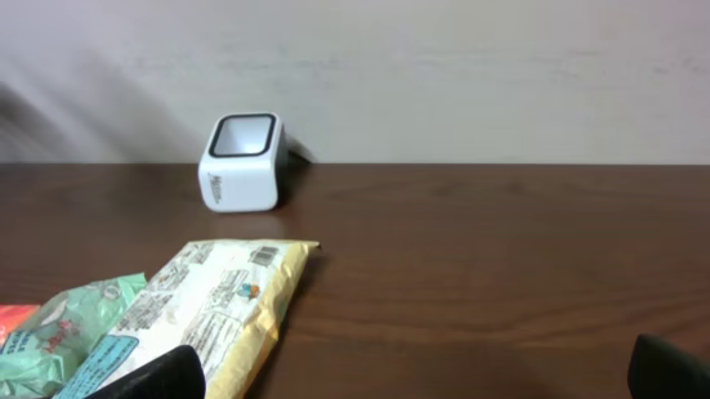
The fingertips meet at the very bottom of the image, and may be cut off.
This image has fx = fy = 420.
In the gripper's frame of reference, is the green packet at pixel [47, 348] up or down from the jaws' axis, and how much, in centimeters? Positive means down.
11.4
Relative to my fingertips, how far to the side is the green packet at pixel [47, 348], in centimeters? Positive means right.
-23.9
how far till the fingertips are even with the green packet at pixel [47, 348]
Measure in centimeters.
14.2
